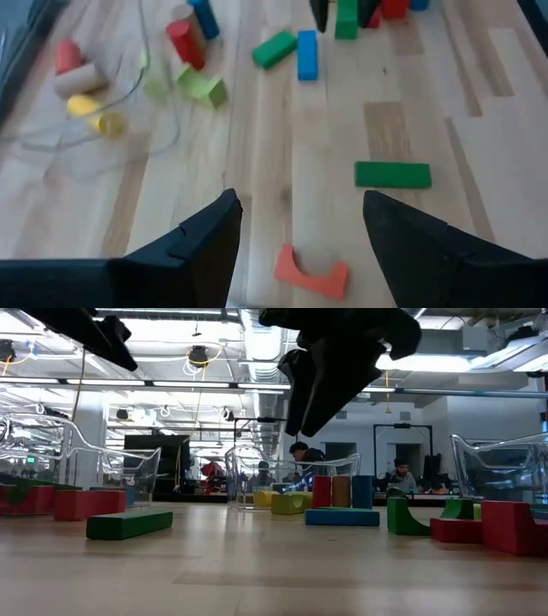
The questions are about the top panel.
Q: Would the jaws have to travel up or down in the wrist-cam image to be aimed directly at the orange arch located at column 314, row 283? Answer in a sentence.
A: The gripper should go down.
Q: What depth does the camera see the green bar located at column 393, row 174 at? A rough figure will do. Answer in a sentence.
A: It's about 11 inches away.
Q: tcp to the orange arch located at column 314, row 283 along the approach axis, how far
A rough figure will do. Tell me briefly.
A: 3 inches ahead.
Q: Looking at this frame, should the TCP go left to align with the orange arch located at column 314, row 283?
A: no
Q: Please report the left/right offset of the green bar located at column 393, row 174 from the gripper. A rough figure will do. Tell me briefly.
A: 4 inches to the right, roughly.
